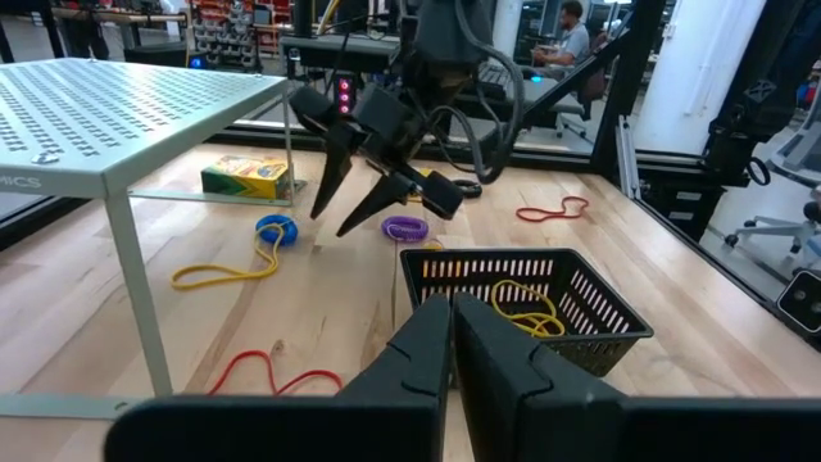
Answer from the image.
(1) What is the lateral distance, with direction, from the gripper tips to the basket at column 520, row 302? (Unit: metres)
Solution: It's 0.083 metres right.
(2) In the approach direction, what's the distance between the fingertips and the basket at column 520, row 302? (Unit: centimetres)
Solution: Around 22.9 centimetres forward.
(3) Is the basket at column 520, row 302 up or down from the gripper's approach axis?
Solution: The gripper should go down.
